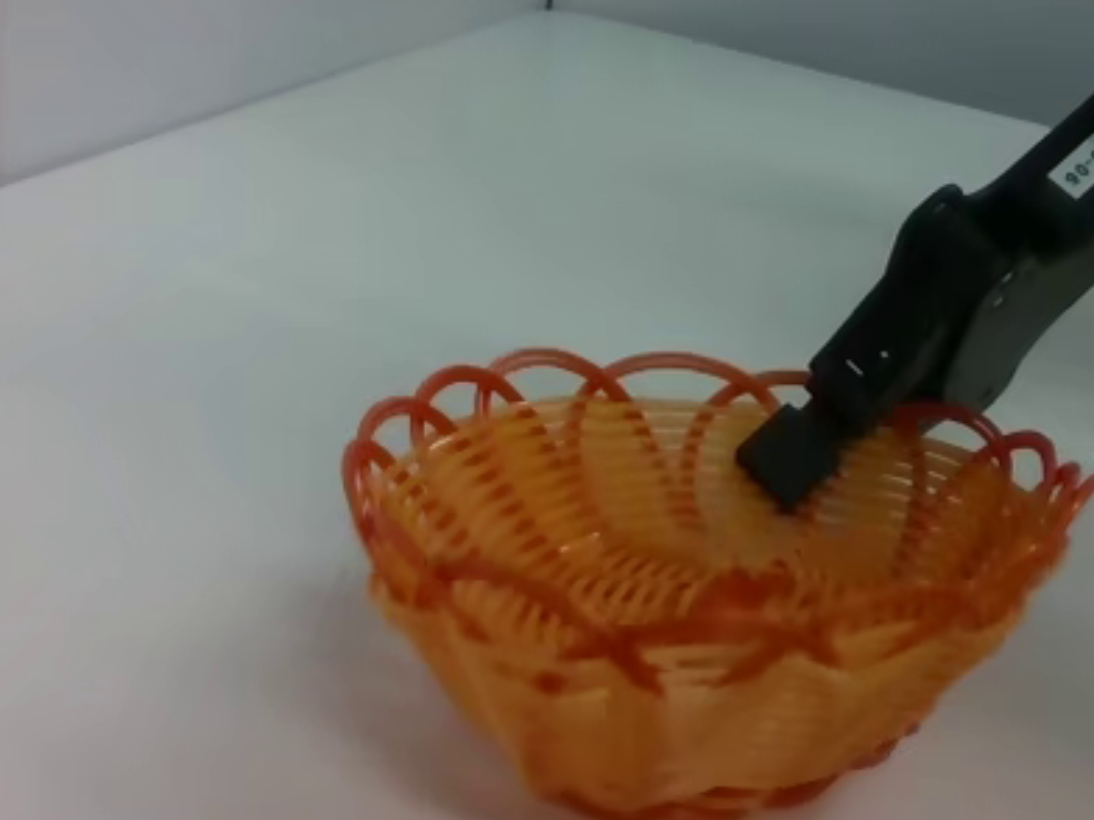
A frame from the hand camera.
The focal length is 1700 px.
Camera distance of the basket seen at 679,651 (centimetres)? About 27.4 cm
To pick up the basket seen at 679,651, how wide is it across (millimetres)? About 116 mm
